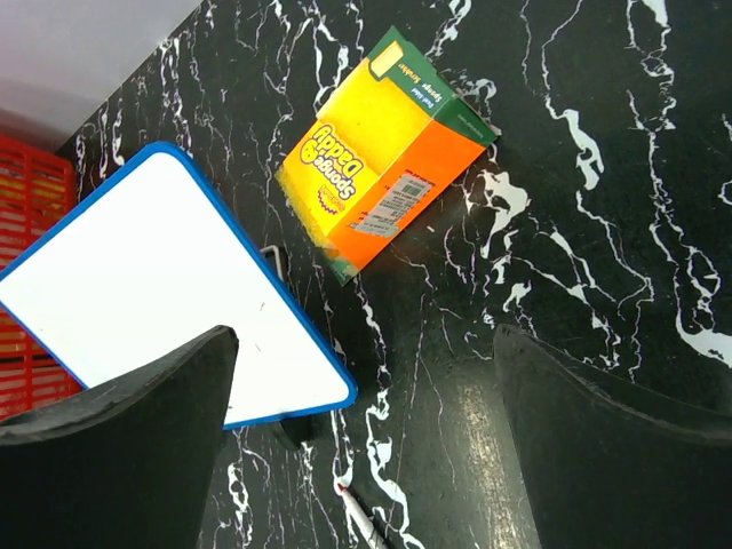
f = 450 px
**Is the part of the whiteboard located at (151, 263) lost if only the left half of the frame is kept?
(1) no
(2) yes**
(1)

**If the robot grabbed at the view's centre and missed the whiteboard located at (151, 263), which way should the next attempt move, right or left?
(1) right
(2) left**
(2)

